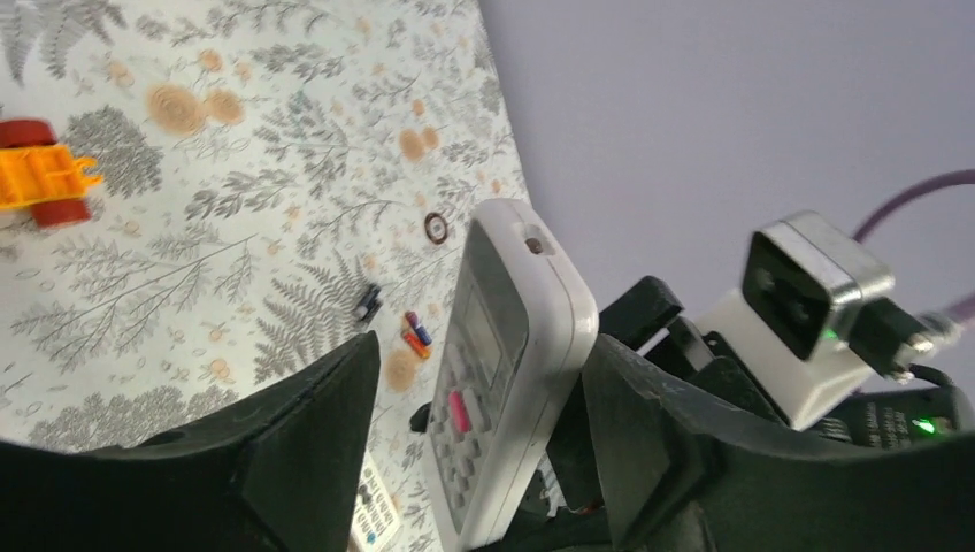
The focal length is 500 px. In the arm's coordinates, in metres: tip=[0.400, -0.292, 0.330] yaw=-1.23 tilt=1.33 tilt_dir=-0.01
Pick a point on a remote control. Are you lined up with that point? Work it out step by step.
Remote control: pixel (506, 368)
Spot straight below the gripper: (472, 344)
Error right in the image ≈ -0.011 m (measured parallel to the ground, though from here the point appears right of the landing spot)
Error up in the image ≈ -0.010 m
Image right, in the arm's axes = (cos(yaw), sin(yaw)) = (cos(-1.23), sin(-1.23)) = (0.334, -0.942)
Image up, in the arm's axes = (-sin(yaw), cos(yaw)) = (0.942, 0.334)
Move = error right × image right + error up × image up = -0.011 × (0.334, -0.942) + (-0.010) × (0.942, 0.334) = (-0.013, 0.007) m
Goal = tip + move = (0.400, -0.292) + (-0.013, 0.007) = (0.387, -0.285) m
Distance to move = √((-0.013)² + 0.007²) = 0.015 m
Lined up (within 0.02 m)? 0.015 < 0.02, so yes
